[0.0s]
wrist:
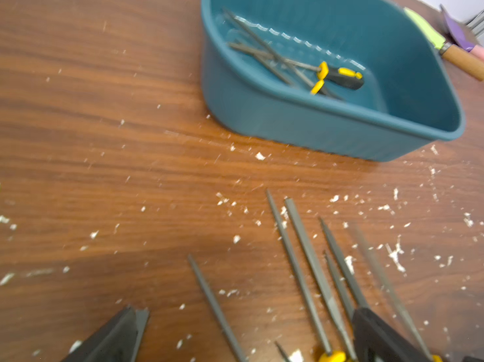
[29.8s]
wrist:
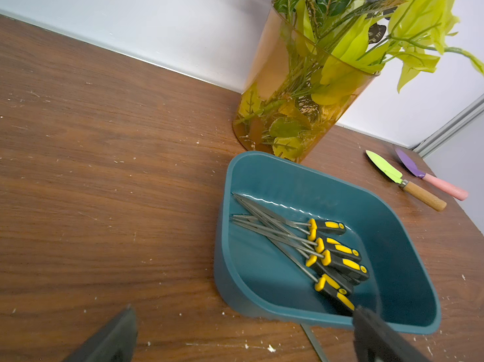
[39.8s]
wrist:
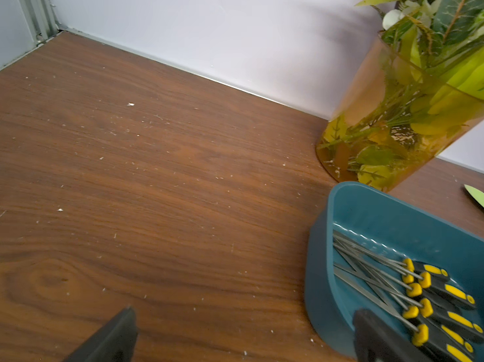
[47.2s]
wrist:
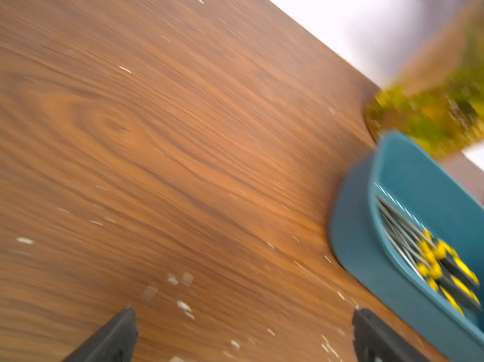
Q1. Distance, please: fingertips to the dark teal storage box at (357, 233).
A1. Around 131mm

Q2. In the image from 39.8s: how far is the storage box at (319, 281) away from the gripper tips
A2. Around 113mm

